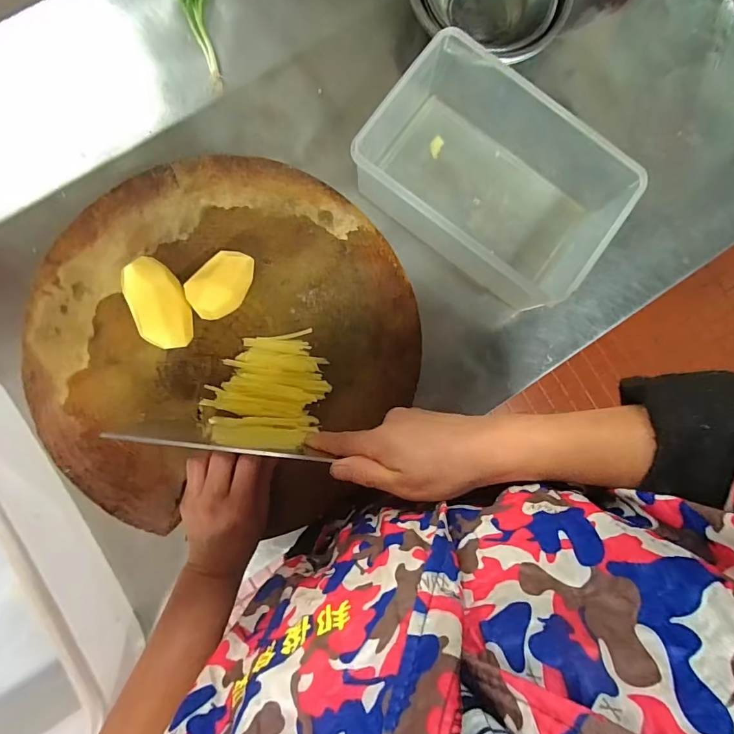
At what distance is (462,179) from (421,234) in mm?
104

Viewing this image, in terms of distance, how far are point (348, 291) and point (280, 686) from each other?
13.70 inches

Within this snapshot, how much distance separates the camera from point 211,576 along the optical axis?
381mm

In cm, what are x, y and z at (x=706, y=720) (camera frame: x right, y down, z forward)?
(10.7, 11.1, 13.6)

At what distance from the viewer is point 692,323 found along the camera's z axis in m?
1.443

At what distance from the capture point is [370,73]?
57.5 cm

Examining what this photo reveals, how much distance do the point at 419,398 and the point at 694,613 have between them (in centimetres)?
41.6

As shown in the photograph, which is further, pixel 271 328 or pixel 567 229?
pixel 567 229

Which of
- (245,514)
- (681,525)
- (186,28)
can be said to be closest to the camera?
(681,525)

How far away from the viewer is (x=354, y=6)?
0.589 m

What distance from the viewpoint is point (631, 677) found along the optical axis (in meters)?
0.149

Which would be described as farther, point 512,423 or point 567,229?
point 567,229

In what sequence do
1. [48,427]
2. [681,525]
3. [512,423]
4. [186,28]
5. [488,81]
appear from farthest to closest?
[186,28] → [488,81] → [48,427] → [512,423] → [681,525]

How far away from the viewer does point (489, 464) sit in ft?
0.940

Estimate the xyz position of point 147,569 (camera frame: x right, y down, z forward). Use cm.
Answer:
(-27.2, 25.1, 53.6)

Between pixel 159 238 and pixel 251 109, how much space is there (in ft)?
0.806

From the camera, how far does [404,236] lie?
22.25 inches

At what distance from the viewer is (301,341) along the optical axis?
0.454 metres

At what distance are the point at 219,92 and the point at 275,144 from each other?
98 millimetres

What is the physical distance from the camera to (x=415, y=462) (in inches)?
11.74

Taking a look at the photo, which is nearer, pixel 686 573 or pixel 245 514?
pixel 686 573

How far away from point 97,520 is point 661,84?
3.156 feet

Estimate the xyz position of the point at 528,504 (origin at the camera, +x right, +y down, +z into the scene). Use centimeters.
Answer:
(9.6, 8.1, 25.5)
